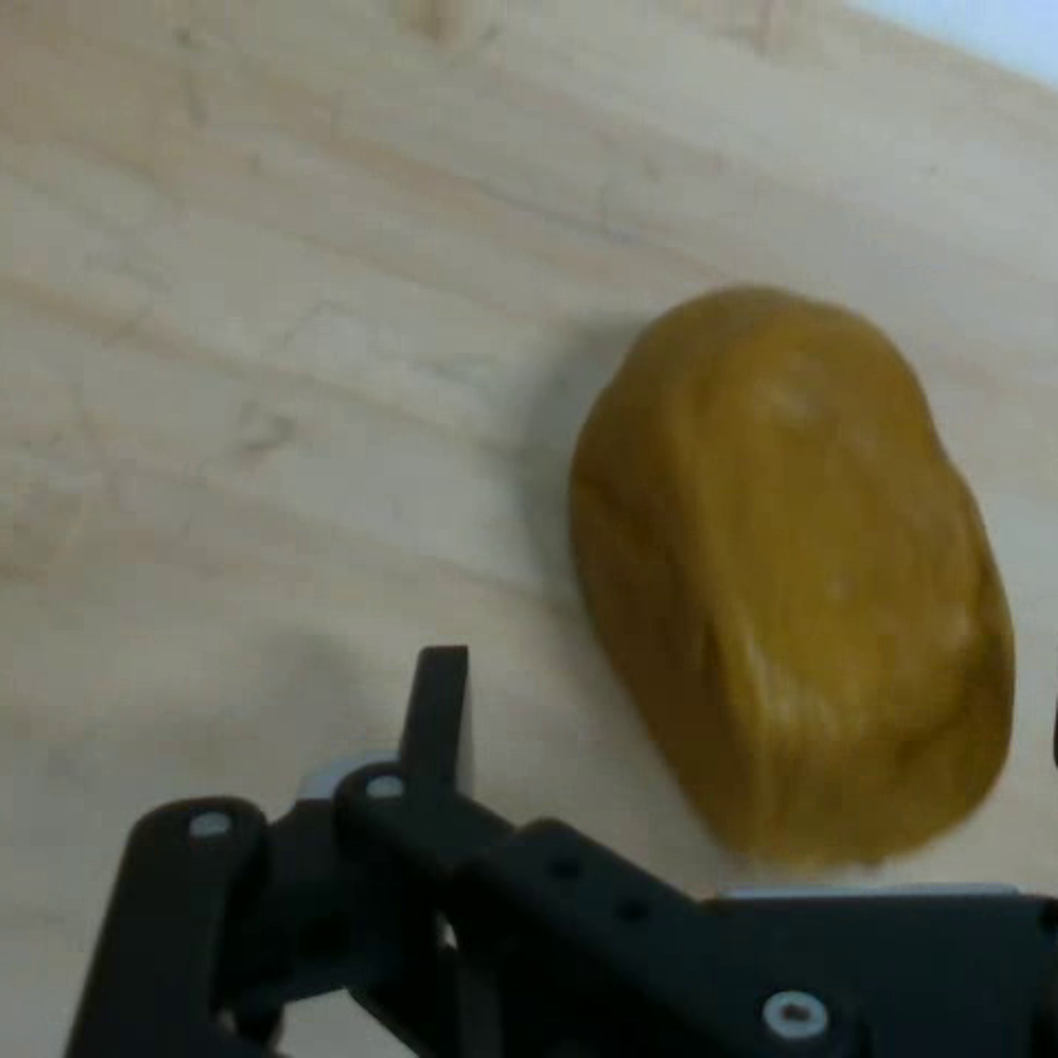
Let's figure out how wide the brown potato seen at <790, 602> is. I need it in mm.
63
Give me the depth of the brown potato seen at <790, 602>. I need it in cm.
19.2
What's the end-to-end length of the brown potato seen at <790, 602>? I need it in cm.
9.5
